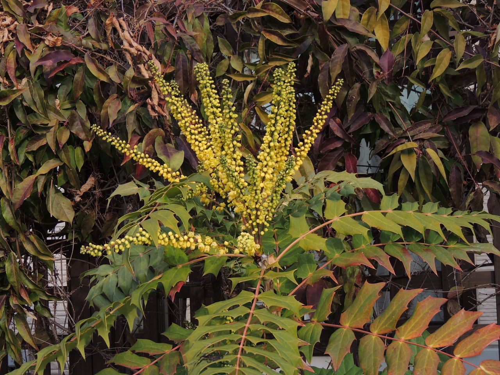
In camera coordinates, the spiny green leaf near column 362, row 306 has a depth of 90.2 centimeters.
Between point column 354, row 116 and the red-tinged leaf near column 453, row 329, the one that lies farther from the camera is point column 354, row 116.
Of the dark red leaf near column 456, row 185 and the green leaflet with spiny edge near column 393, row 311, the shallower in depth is the green leaflet with spiny edge.
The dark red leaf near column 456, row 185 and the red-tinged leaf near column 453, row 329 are 46.9 centimeters apart.
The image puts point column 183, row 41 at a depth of 128.5 centimeters.
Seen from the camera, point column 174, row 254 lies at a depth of 97.7 centimeters.
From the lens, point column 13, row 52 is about 127.2 centimeters away.
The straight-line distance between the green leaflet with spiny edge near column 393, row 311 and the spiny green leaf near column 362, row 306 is 4.1 centimeters.
